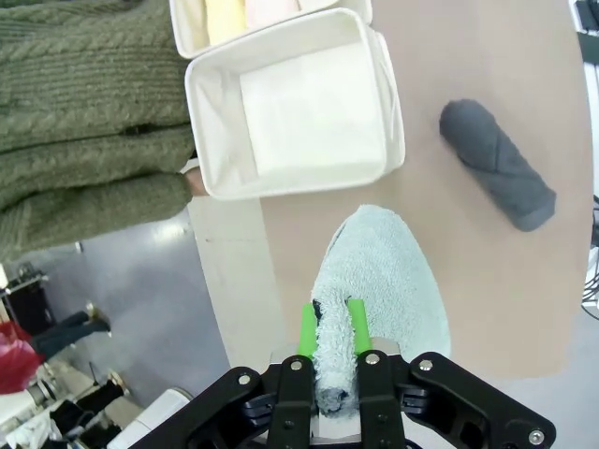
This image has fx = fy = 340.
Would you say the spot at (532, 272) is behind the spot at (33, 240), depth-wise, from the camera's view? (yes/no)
Yes
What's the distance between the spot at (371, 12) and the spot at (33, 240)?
Around 627 mm, point to point.
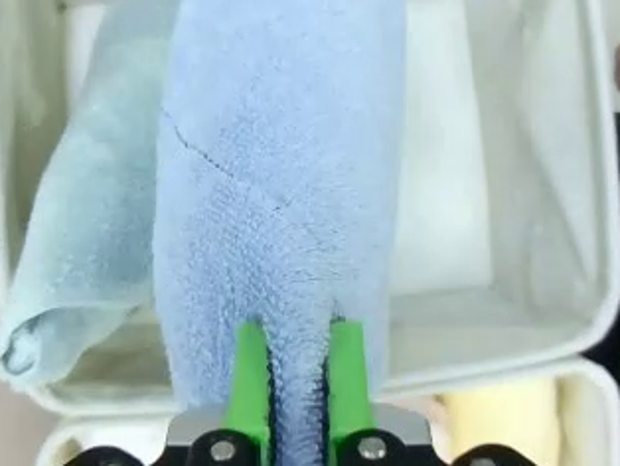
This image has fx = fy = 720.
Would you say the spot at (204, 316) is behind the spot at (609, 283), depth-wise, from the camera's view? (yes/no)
No
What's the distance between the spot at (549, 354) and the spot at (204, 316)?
Around 216 mm, point to point.
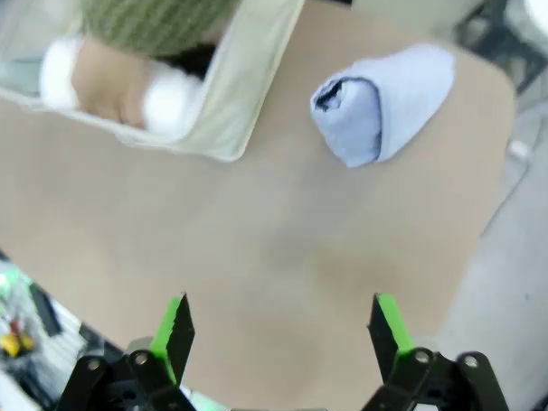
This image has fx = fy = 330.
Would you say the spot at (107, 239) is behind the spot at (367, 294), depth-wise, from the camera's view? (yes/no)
Yes
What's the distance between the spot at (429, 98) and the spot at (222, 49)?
Around 220 mm, point to point.
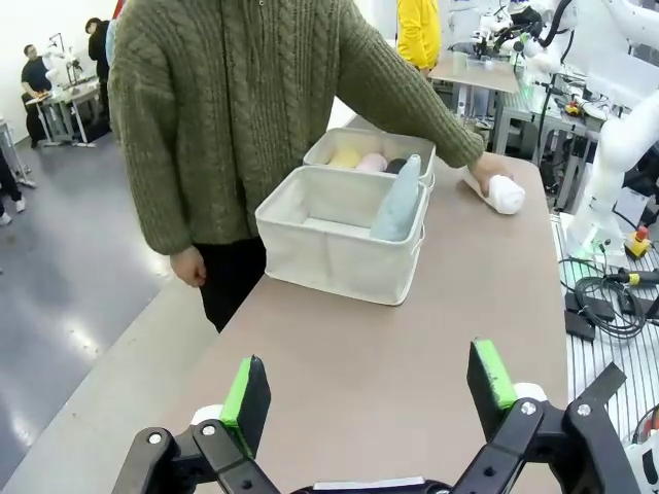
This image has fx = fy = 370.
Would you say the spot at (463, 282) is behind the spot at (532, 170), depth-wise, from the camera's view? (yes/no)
No
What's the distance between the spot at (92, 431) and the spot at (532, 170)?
Around 1982 mm, point to point.
